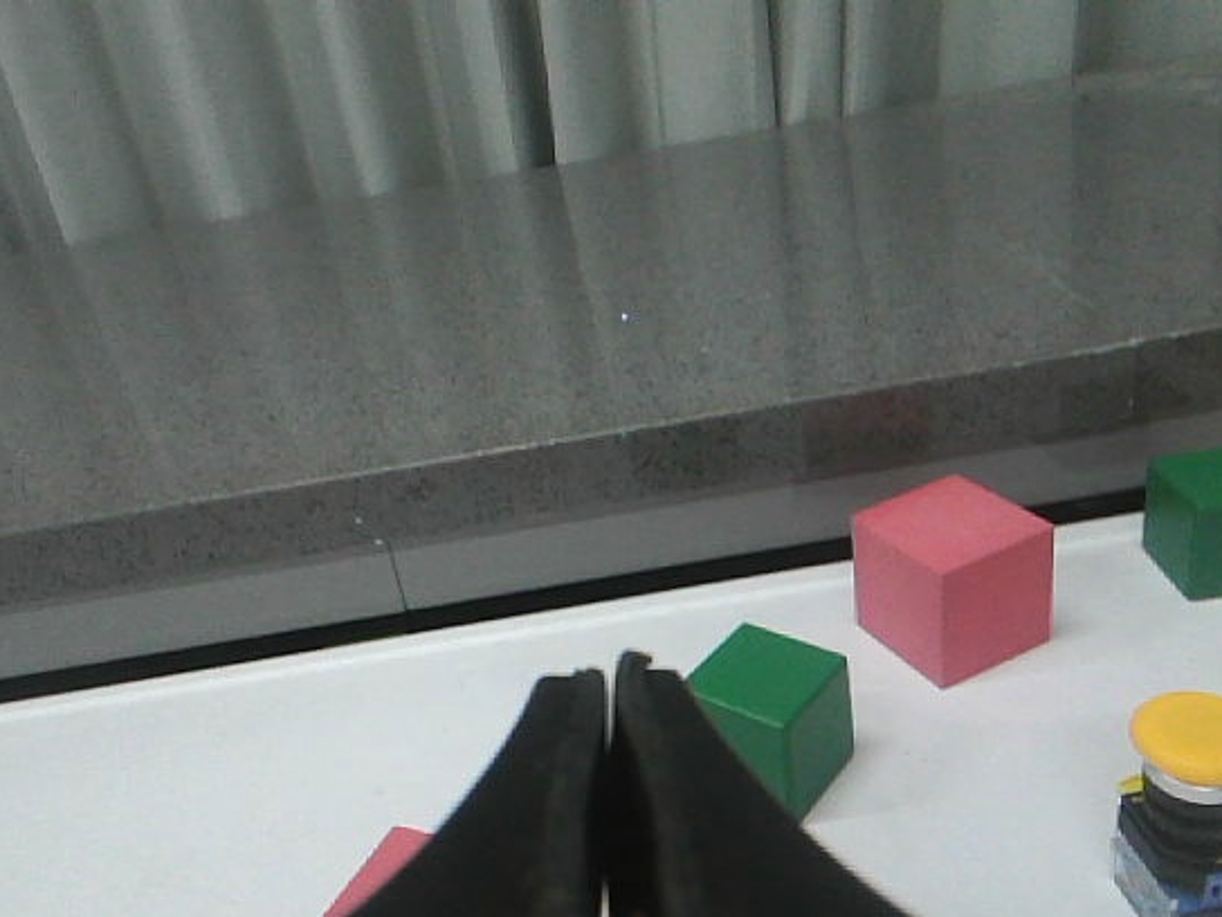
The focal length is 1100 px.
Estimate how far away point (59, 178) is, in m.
1.068
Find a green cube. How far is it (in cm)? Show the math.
Position in the image: (771, 691)
Opposite edges: (724, 641), (846, 764)
Size in the image = sqrt((846 - 724)^2 + (764 - 641)^2) = 173 px
Real size ≈ 6.8 cm
Depth = focal length * real size / size in the image = 1100 * 6.8 / 173 = 43.2 cm
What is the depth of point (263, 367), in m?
0.687
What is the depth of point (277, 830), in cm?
46.6
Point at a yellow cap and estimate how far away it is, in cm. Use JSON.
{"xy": [1205, 740], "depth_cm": 32.9}
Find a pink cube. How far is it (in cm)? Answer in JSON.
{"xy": [951, 560], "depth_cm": 45.6}
